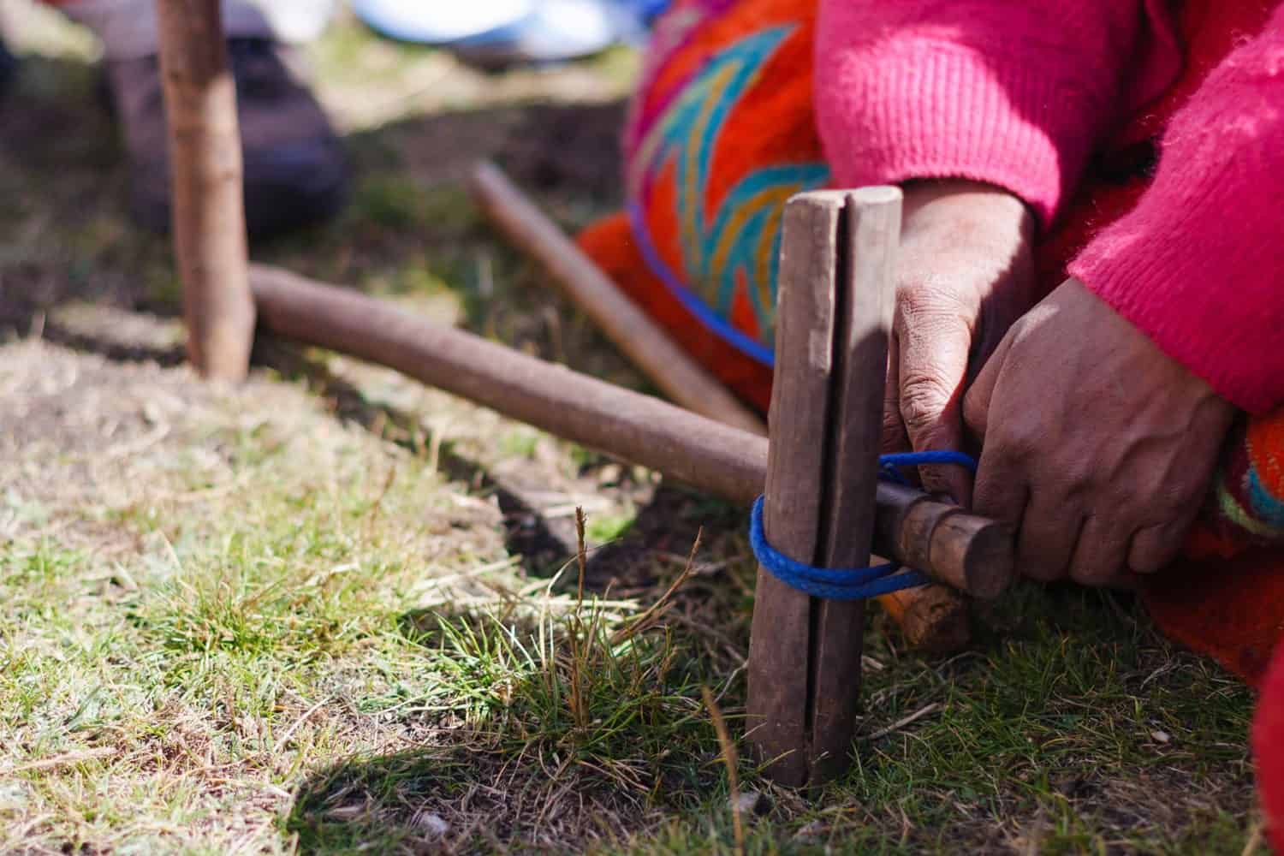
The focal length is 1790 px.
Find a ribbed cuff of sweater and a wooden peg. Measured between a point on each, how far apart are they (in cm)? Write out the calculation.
Ribbed cuff of sweater: pixel (953, 121), depth: about 80.9 cm
Wooden peg: pixel (819, 475), depth: about 69.3 cm
Gap across the image: about 17.2 cm
Depth gap = 80.9 - 69.3 = 11.6 cm
Total distance = sqrt(gap across the image^2 + depth gap^2) = sqrt(17.2^2 + 11.6^2) = 20.7 cm
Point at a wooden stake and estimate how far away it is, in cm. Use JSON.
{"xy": [600, 413], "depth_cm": 89.0}
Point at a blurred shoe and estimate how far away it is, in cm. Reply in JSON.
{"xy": [267, 141], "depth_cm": 122.4}
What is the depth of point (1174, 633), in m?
0.79
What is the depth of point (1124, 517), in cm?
72.8
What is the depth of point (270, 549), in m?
0.85
